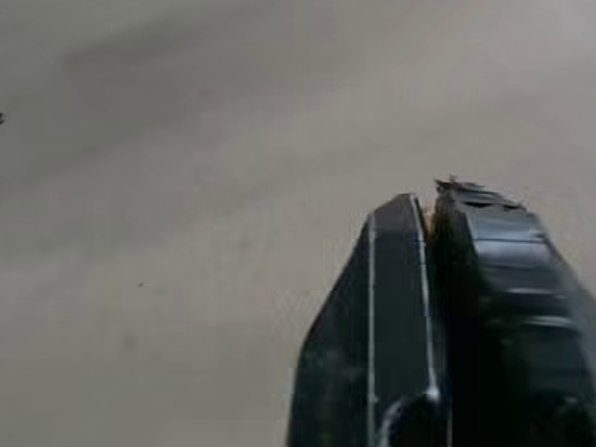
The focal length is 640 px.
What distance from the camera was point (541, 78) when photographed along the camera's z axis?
0.517 feet

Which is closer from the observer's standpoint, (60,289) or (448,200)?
(448,200)

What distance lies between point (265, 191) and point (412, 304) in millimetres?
86

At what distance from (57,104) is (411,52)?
10.1 centimetres

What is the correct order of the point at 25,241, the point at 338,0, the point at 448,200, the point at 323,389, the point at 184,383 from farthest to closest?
1. the point at 338,0
2. the point at 25,241
3. the point at 184,383
4. the point at 448,200
5. the point at 323,389

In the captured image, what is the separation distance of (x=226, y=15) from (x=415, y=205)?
0.447 ft

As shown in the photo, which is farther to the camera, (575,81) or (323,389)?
(575,81)

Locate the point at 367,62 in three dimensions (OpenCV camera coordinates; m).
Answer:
(0.019, -0.045, 0.173)

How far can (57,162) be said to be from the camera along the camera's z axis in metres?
0.17

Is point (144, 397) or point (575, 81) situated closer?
point (144, 397)

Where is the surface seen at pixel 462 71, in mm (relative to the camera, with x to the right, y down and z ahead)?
(43, -40, 164)

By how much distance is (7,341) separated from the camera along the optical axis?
0.442 ft

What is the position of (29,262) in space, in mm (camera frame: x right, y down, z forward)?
(-59, 8, 148)

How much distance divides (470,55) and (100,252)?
0.11 meters

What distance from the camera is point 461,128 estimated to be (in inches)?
5.92

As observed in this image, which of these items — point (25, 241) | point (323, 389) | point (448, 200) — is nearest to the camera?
point (323, 389)

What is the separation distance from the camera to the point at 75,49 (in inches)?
8.00

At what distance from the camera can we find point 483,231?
0.07 metres

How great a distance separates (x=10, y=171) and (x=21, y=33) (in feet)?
0.23

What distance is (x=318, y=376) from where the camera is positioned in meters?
0.06

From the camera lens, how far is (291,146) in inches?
6.19

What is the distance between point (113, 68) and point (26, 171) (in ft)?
0.14

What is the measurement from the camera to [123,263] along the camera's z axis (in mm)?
143
